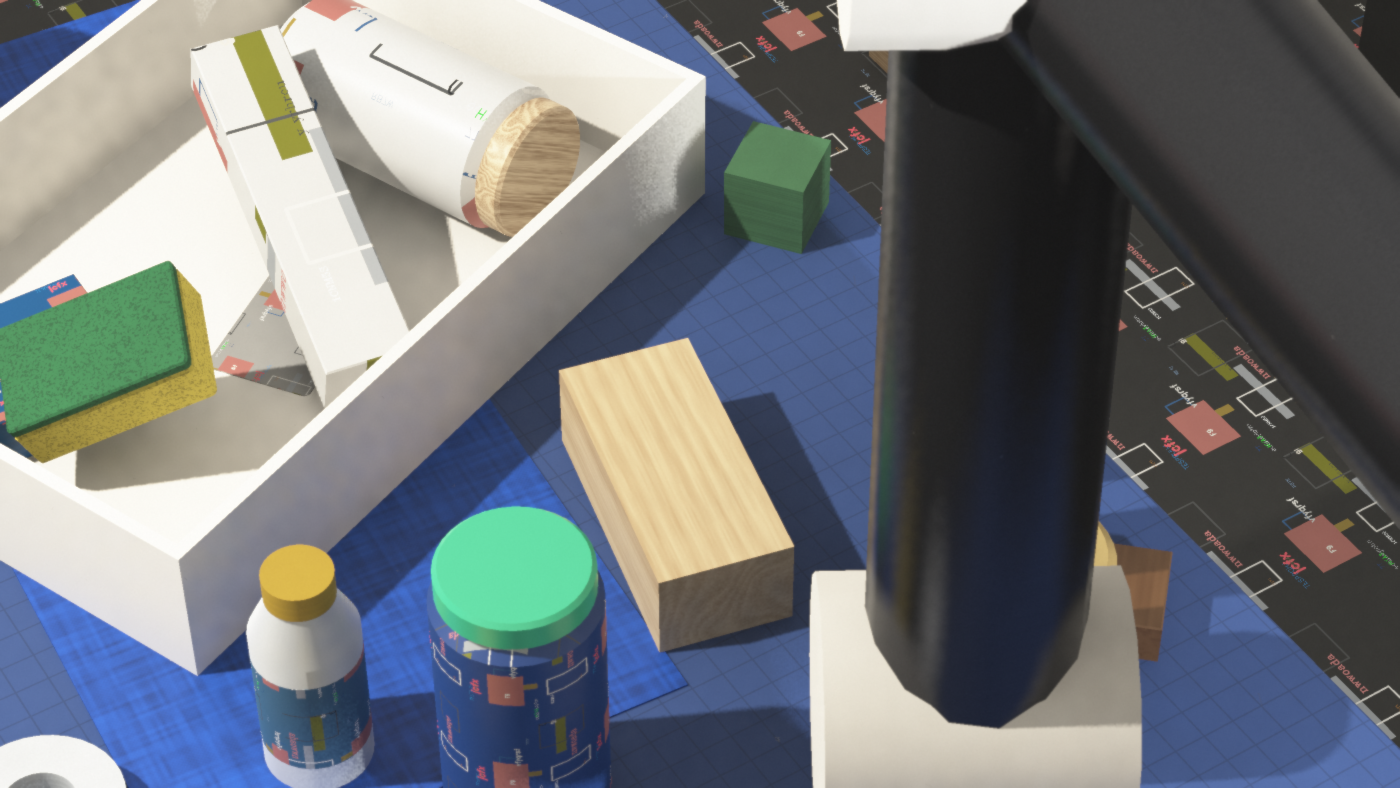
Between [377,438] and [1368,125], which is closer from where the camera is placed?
[1368,125]

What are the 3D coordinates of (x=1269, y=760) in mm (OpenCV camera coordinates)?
(240, 155, 1429)

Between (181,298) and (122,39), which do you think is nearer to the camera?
(181,298)

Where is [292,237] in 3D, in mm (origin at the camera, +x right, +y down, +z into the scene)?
(-189, -72, 1566)

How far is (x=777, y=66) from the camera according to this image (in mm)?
3191

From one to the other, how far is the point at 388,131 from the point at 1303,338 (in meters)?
0.75

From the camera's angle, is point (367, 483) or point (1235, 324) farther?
point (367, 483)

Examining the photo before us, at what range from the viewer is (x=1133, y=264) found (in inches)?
118.11

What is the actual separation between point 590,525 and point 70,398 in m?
0.24

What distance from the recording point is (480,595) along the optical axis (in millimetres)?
1301

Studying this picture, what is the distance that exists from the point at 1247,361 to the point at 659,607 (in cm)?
155.0

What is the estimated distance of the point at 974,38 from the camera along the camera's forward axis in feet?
3.24

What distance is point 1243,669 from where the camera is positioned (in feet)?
4.80

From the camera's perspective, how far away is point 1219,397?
288.4 centimetres

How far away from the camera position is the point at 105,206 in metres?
1.67

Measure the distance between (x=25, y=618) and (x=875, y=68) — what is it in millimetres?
1812

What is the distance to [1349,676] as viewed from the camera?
8.752 ft

